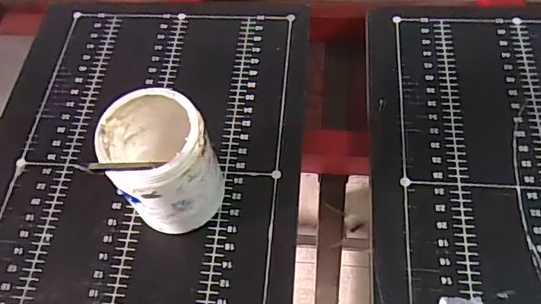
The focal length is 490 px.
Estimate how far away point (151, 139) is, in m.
0.453
